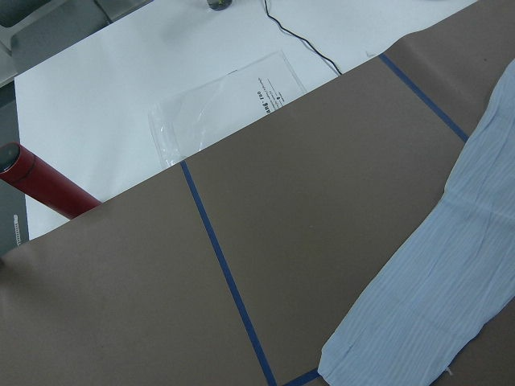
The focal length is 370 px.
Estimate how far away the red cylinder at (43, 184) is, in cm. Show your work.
Real span ≈ 6.0 cm
Edge pixels: (34, 198), (54, 169)
Apparent span = sqrt((54 - 34)^2 + (198 - 169)^2) = 35 px
Depth = focal length * real span / apparent span = 370 * 6.0 / 35 = 63.4 cm
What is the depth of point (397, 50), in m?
0.653
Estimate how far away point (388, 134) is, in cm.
58.4
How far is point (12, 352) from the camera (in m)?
0.574
